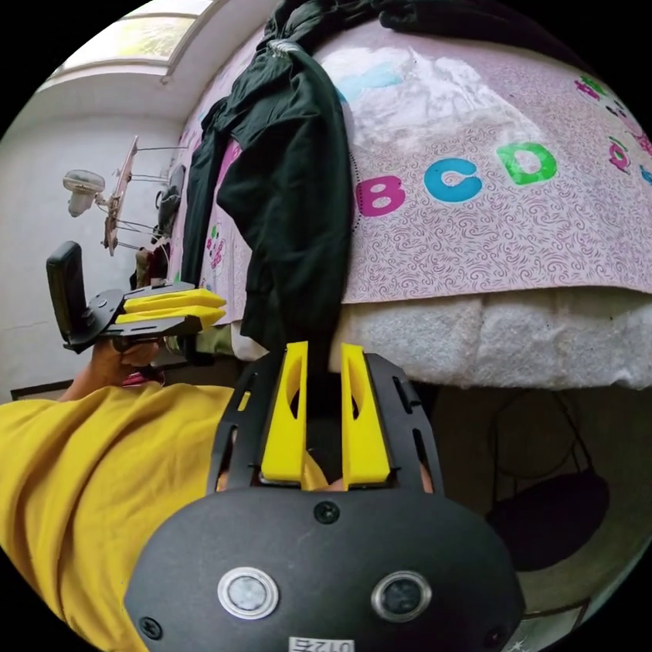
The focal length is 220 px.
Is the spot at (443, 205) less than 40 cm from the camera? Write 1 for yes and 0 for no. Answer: 1
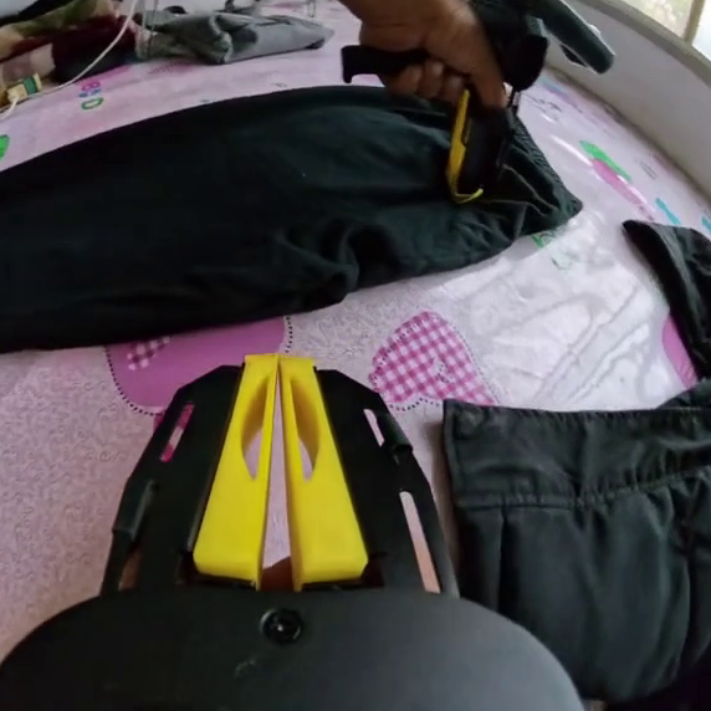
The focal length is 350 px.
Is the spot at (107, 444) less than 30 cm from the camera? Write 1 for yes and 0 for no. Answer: 1
